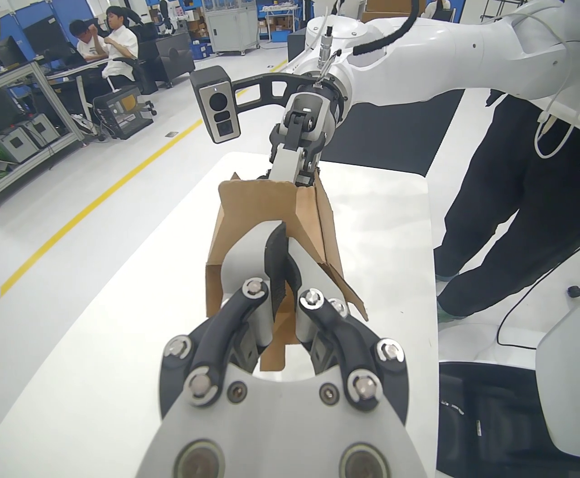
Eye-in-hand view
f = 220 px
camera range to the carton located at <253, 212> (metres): 0.127
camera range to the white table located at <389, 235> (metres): 0.443
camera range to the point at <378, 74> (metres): 0.246
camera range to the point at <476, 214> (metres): 0.688
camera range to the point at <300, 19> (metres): 4.750
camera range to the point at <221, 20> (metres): 4.145
